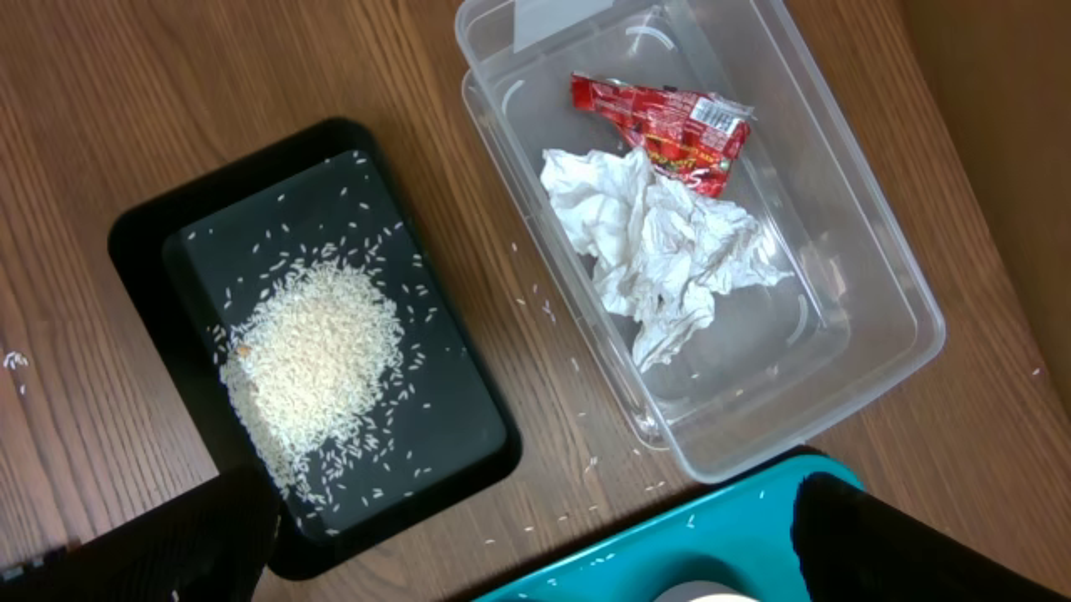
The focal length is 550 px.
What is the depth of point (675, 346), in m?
0.405
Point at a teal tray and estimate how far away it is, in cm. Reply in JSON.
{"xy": [720, 540], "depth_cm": 41.7}
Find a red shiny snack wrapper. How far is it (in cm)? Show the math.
Position in the image: (690, 127)
Endpoints: (572, 79), (737, 156)
Apparent size = √((737 - 572)² + (156 - 79)²) = 182 px
Real size ≈ 13.2 cm
Depth = focal length · real size / apparent size = 550 · 13.2 / 182 = 39.9 cm
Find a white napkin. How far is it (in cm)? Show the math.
Position in the image: (671, 239)
Endpoints: (608, 154), (712, 318)
Apparent size = √((712 - 608)² + (318 - 154)²) = 194 px
Real size ≈ 14.1 cm
Depth = focal length · real size / apparent size = 550 · 14.1 / 194 = 40.0 cm
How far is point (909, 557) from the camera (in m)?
0.068
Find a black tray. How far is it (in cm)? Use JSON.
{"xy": [452, 425], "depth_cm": 40.3}
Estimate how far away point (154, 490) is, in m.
0.383
